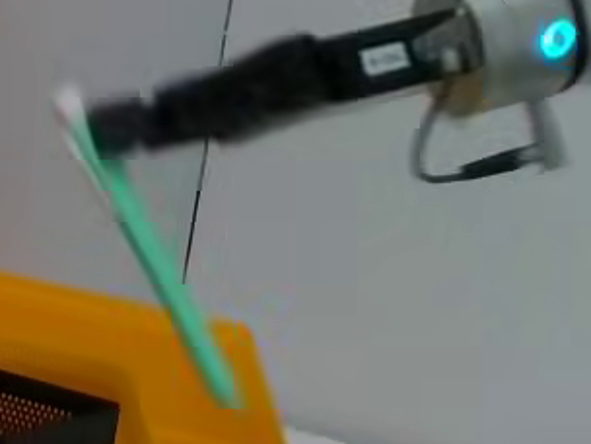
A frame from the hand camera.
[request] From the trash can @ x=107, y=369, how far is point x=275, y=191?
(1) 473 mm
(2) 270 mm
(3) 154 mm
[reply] 1
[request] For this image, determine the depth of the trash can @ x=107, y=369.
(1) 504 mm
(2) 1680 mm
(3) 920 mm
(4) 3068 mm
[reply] 1
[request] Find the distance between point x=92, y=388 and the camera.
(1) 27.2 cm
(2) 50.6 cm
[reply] 2
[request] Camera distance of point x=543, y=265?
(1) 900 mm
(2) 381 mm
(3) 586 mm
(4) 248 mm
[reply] 1
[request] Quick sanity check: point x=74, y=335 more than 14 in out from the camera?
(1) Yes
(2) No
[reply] 1
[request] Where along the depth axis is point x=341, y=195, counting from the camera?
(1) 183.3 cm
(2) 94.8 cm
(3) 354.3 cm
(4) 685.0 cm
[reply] 2
